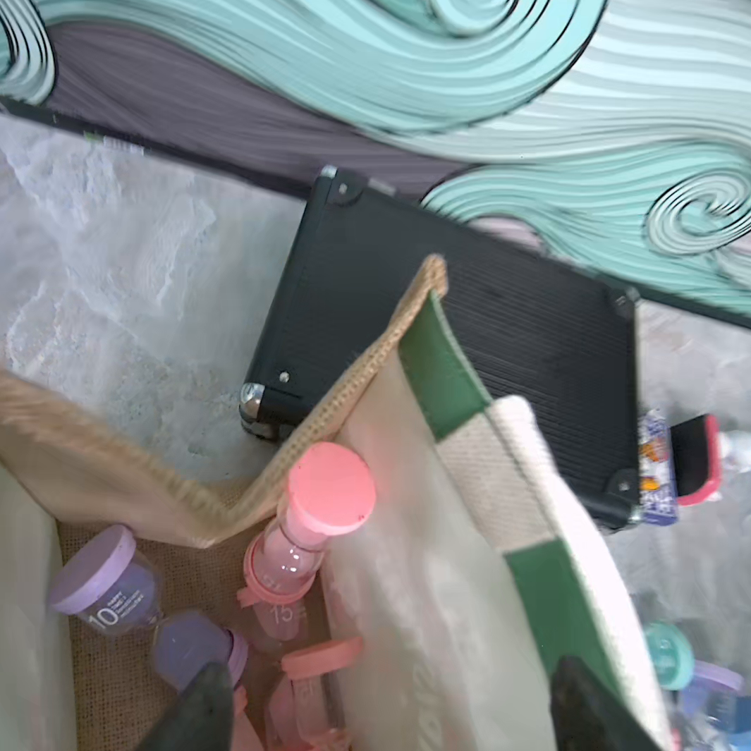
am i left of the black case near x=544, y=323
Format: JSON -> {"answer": true}
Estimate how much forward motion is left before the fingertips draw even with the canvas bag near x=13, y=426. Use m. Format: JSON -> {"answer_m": 0.038}
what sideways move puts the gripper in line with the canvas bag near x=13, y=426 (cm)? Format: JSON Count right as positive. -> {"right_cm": -9.2}
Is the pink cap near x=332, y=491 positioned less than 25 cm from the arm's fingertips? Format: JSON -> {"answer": true}
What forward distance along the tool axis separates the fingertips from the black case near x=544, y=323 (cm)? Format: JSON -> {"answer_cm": 31.0}
